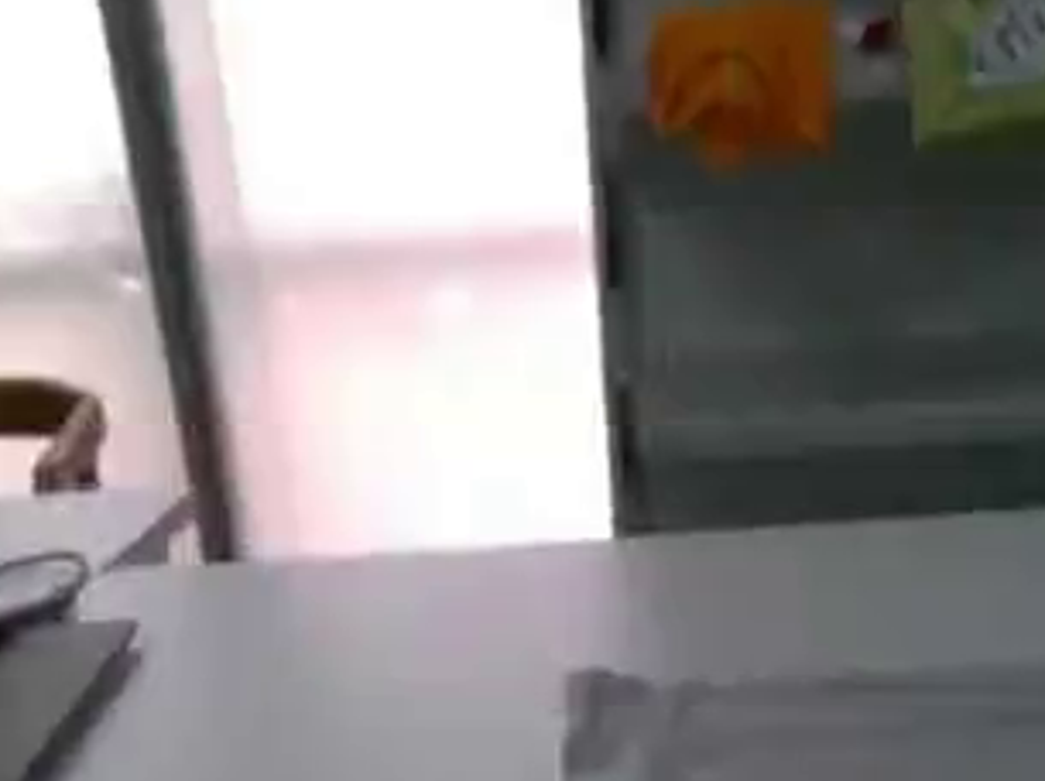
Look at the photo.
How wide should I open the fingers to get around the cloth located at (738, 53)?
182 millimetres
